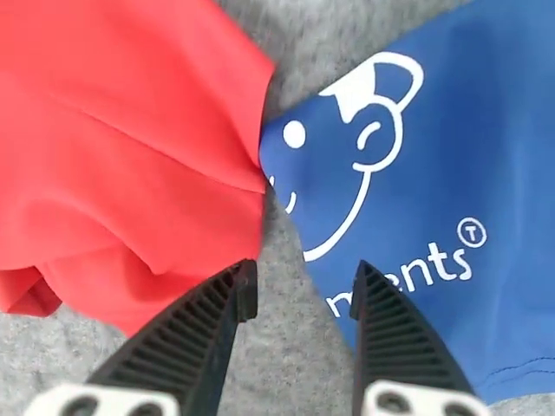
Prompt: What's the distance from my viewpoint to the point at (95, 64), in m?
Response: It's 0.164 m away.

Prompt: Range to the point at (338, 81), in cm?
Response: Somewhere near 15.6 cm.

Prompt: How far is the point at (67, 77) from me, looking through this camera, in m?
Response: Approximately 0.164 m.

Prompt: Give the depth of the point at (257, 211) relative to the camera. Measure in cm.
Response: That's 18.1 cm.

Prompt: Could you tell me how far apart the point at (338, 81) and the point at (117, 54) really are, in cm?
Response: They're about 9.3 cm apart.

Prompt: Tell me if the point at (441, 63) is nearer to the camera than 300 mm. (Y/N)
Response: Y

